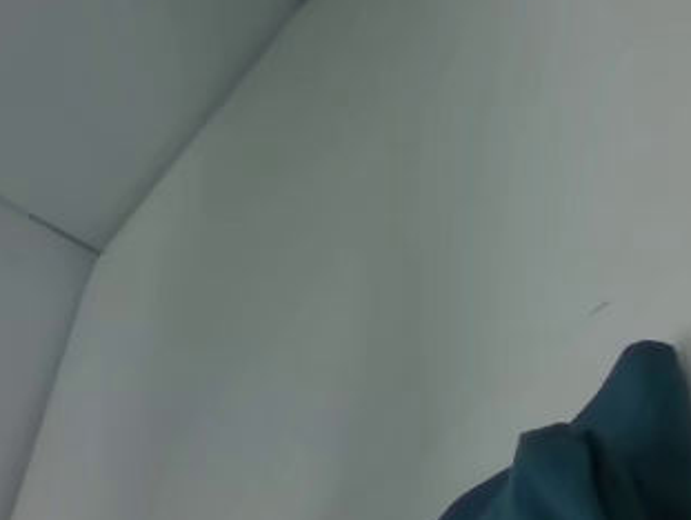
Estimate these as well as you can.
> What distance is the surface at (232, 67) from the camera at?
Around 117.9 cm.
> How much distance separates the camera from the surface at (229, 138)?
Around 113.1 cm.
> For this photo, is the surface at (83, 354) or the surface at (525, 376) closer to the camera?
The surface at (525, 376).
